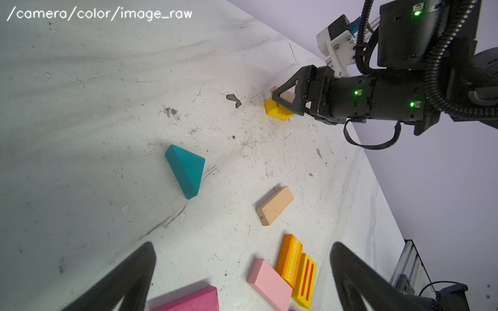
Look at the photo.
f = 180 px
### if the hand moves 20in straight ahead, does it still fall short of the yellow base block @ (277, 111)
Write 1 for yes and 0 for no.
0

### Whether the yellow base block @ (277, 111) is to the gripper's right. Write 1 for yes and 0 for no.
1

